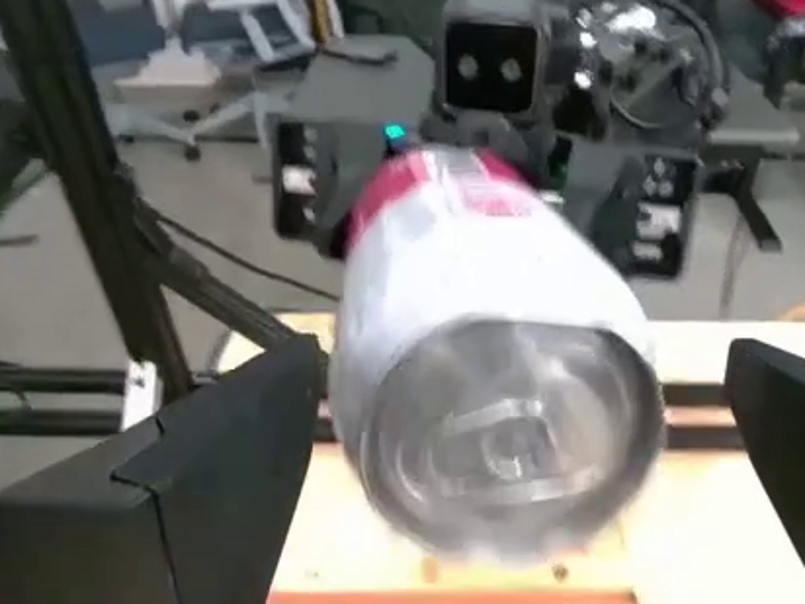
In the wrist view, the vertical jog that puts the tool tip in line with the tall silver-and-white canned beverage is 0.7 cm down.
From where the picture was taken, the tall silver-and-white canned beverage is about 10.6 cm away.
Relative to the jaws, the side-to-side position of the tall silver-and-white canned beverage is 0.8 cm to the left.
